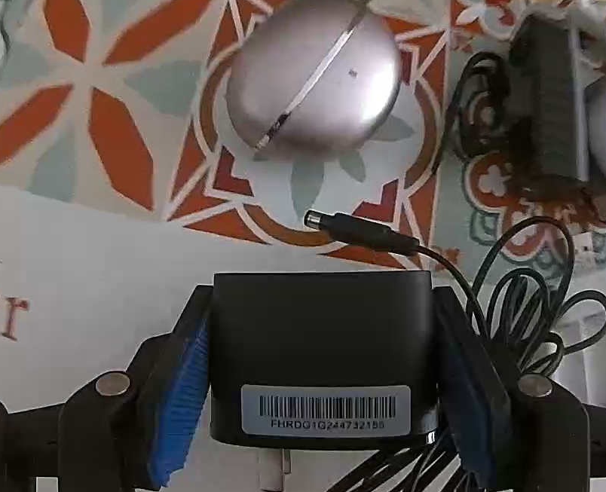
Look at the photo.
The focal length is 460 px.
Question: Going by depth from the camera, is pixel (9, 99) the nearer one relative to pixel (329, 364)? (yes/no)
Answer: No.

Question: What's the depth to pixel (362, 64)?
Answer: 0.133 meters.

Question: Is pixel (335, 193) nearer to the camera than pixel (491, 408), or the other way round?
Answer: Pixel (491, 408).

